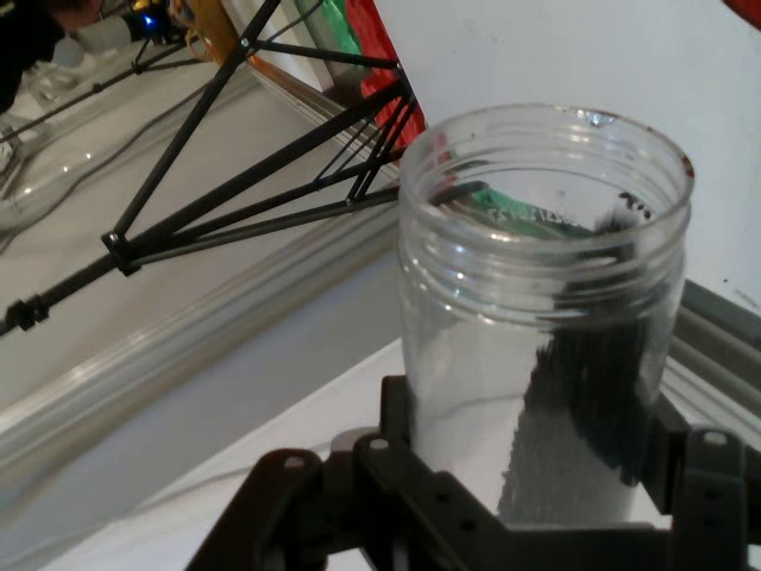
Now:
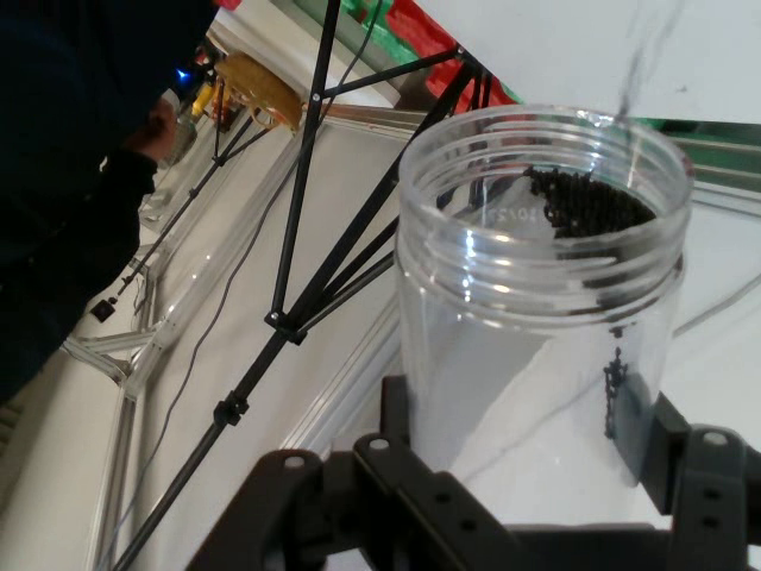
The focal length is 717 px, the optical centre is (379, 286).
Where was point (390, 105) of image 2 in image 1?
[320, 88]
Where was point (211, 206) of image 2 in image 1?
[112, 109]
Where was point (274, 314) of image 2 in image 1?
[113, 235]
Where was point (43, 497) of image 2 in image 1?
out of view
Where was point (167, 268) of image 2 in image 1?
[40, 151]
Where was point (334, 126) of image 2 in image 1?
[265, 87]
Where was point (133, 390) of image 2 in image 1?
out of view
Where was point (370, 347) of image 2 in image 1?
[203, 308]
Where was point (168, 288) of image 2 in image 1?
[33, 171]
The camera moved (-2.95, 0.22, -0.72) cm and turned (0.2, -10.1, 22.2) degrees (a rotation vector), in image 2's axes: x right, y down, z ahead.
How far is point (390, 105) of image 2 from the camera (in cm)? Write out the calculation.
Match in image 1: (320, 88)
Lens distortion: small
Corrected for the turn = (320, 88) rotated by (-0.2, 10.1, -22.2) degrees = (374, 105)
Parallax in x = 374 - 390 = -16 px
Pixels from centre = 374 - 379 = -5 px
Depth = (focal length * move right - pixels from centre * move ahead) / parallax = (717 * (-2.95) - (-5) * (-0.72)) / (-16) = (-2115.15 - 3.6) / (-16) = -2118.75 / (-16) = 132.4 cm
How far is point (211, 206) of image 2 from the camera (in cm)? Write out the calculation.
Match in image 1: (112, 109)
Lens distortion: small
Corrected for the turn = (112, 109) rotated by (-0.2, 10.1, -22.2) degrees = (203, 205)
Parallax in x = 203 - 211 = -8 px, too small to triangulate
Estimated depth ≈ 399.9 cm
